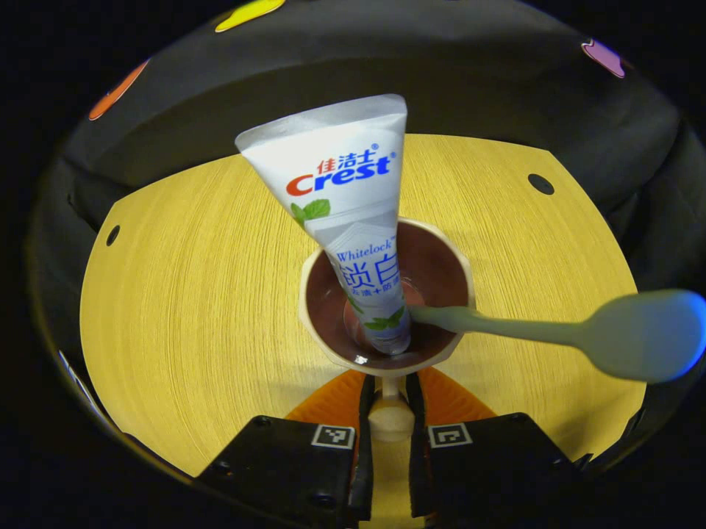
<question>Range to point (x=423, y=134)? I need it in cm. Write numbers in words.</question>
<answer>Thirty-seven centimetres.</answer>
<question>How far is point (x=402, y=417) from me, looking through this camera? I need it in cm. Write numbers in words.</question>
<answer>Eight centimetres.</answer>
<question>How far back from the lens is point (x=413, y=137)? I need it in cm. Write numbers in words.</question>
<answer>Thirty-seven centimetres.</answer>
